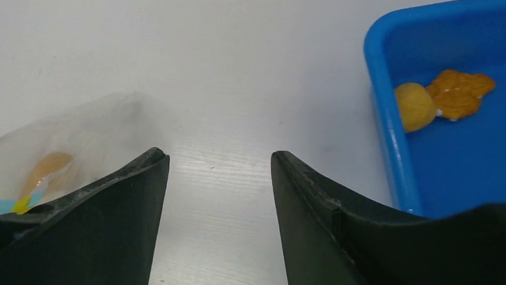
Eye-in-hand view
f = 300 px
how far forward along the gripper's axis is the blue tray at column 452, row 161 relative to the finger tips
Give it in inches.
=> 4.4 in.
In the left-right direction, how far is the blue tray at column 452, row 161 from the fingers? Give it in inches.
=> Right 11.2 in.
